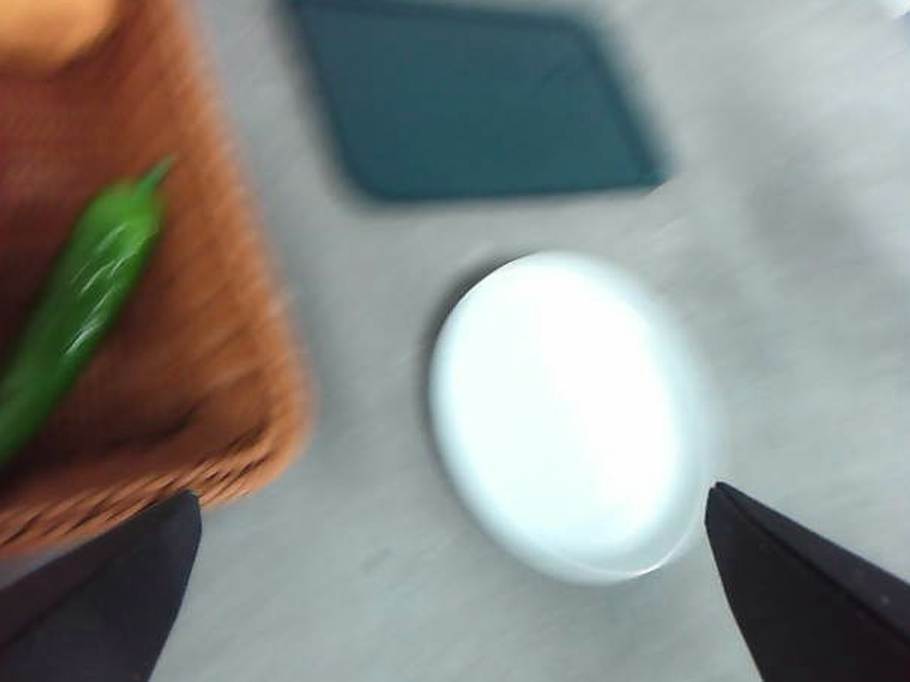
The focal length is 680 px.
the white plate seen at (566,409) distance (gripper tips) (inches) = 11.3
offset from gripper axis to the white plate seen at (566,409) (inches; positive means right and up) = [2.5, -4.2]
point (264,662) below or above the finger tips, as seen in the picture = below
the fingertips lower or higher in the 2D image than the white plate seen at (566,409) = lower
